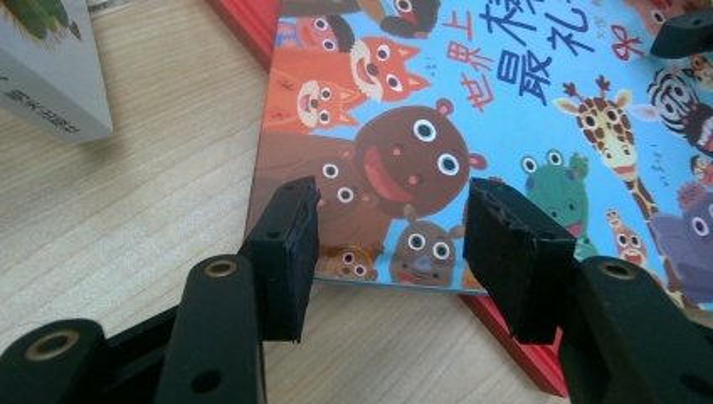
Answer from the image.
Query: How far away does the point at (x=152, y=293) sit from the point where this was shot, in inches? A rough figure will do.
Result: Roughly 5 in.
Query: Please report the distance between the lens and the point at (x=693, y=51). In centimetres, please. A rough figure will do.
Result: Roughly 18 cm.
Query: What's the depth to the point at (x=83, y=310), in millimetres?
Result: Roughly 114 mm.
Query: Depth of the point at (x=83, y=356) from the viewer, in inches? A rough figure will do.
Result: Roughly 2 in.
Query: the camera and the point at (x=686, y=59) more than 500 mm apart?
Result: Nope.
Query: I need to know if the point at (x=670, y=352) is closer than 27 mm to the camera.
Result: Nope.
